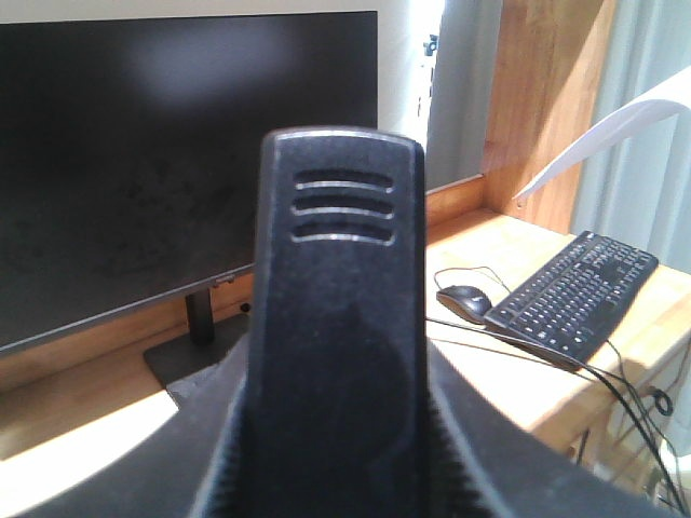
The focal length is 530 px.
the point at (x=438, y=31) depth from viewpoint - 1773 mm
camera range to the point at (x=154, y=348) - 813 mm
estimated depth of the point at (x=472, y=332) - 854 mm
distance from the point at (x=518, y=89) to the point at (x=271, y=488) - 1279 mm
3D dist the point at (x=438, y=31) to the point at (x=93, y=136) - 1486 mm
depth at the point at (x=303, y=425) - 78 mm
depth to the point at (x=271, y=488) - 65 mm
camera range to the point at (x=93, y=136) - 543 mm
